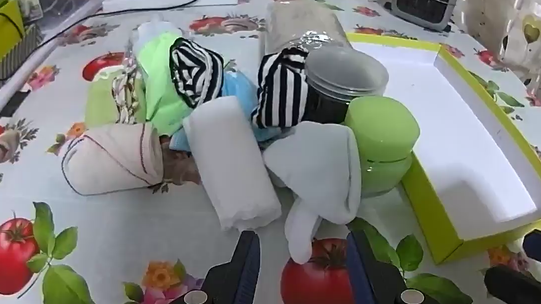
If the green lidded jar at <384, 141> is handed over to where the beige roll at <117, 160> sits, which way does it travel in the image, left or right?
Left
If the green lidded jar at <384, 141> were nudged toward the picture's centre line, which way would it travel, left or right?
Left
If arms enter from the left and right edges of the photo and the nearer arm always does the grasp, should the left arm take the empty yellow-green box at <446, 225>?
No
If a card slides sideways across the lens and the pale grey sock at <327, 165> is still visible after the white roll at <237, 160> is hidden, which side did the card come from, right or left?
Left
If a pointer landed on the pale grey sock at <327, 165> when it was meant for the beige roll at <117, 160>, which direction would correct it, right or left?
Left
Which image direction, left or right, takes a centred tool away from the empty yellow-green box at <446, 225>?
Left
